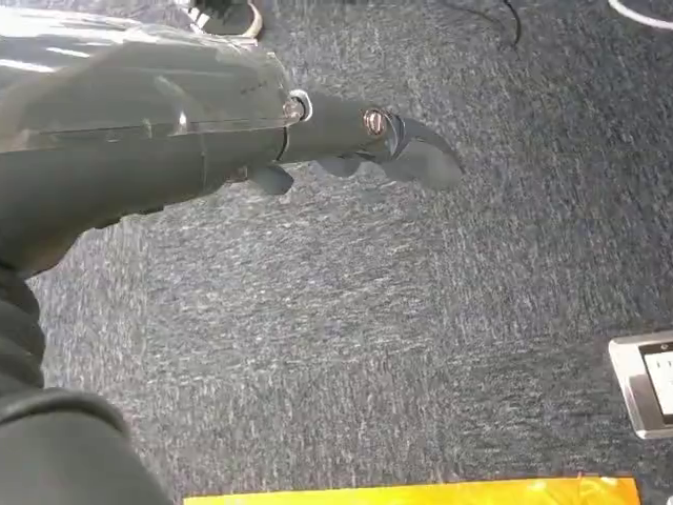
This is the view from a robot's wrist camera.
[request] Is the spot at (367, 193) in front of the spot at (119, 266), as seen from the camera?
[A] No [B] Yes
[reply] B
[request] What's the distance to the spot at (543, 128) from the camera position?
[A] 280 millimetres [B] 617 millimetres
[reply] B
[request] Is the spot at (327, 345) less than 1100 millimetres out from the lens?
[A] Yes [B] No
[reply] A
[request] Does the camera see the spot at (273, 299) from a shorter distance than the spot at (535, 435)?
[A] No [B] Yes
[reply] A
